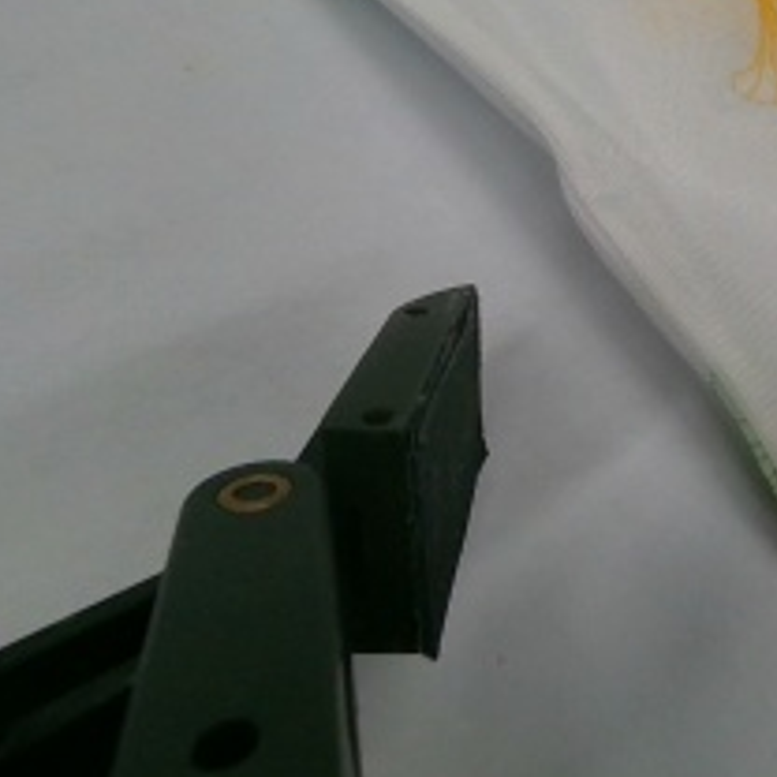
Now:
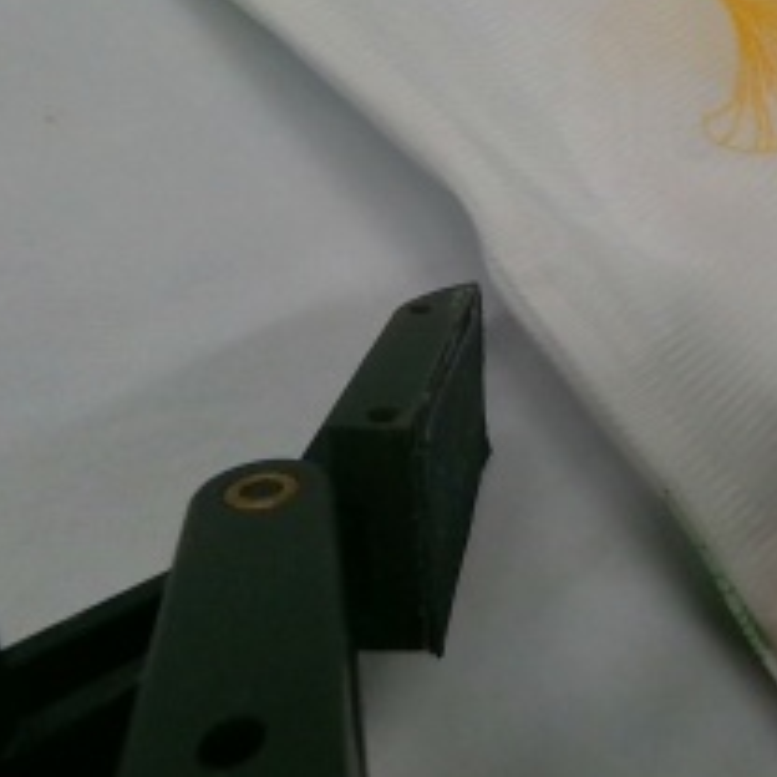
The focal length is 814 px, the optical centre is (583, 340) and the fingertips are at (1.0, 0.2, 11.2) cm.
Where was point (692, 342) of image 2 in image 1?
[730, 258]
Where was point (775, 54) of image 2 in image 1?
out of view
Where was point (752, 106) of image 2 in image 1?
[771, 66]
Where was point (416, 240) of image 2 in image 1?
[496, 174]
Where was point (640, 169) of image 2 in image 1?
[678, 121]
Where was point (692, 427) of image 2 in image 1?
[731, 325]
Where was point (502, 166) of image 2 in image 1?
[565, 114]
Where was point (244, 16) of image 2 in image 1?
out of view
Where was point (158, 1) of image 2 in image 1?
out of view
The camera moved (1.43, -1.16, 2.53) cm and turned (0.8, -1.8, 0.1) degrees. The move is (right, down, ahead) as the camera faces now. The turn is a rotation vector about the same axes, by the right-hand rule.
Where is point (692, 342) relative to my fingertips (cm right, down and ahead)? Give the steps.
Same point in image 1: (730, 258)
Lens distortion: small
Without the rotation = (730, 258) rotated by (-0.8, 1.8, -0.1) degrees = (756, 269)
Disparity in y = 269 - 342 = -73 px
Pixels from centre = 269 - 340 = -71 px
Depth = (focal length * move down - pixels from centre * move ahead) / disparity = (814 * (-1.16) - (-71) * 2.53) / (-73) = (-944.24 - (-179.63)) / (-73) = -764.61 / (-73) = 10.5 cm
Right of the camera = (x - centre x) * depth / focal length = (692 - 583) * 10.5 / 814 = 1.4 cm
Down from the camera = (y - centre y) * depth / focal length = (342 - 340) * 10.5 / 814 = 0.0 cm
From the fingertips = (right, down, depth) - fingertips = (1.4, 0.0, 10.5) - (1.0, 0.2, 11.2) = (0.4, -0.2, -0.7) cm
If I closed now, would that point be between the fingertips? yes
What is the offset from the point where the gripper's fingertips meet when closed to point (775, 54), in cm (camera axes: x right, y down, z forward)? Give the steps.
Same point in image 1: out of view, so can't triangulate
Depth by eye: about 14.7 cm
Right of the camera = (x - centre x) * depth / focal length = (775 - 583) * 14.7 / 814 = 3.5 cm
Down from the camera = (y - centre y) * depth / focal length = (54 - 340) * 14.7 / 814 = -5.2 cm
From the fingertips = (right, down, depth) - fingertips = (3.5, -5.2, 14.7) - (1.0, 0.2, 11.2) = (2.5, -5.4, 3.5) cm
If I closed now, would that point be between the fingertips? no
